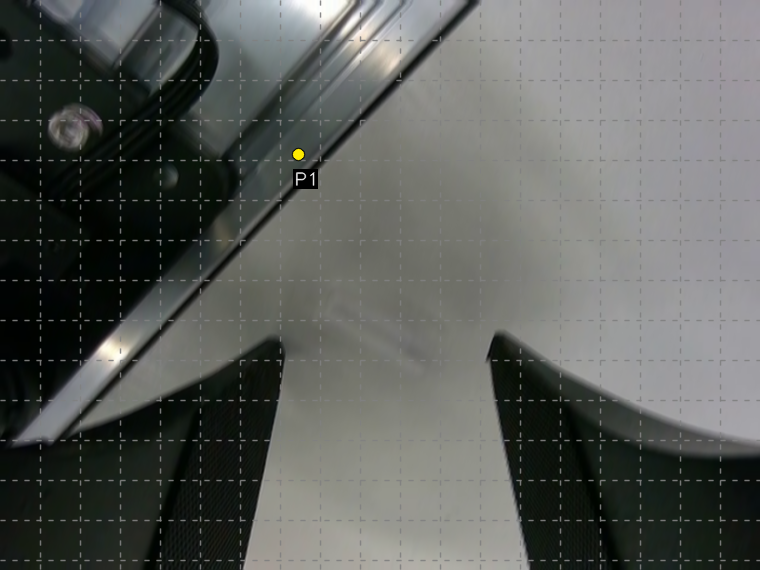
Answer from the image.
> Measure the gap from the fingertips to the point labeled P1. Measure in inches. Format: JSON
{"estimate_in": 2.5}
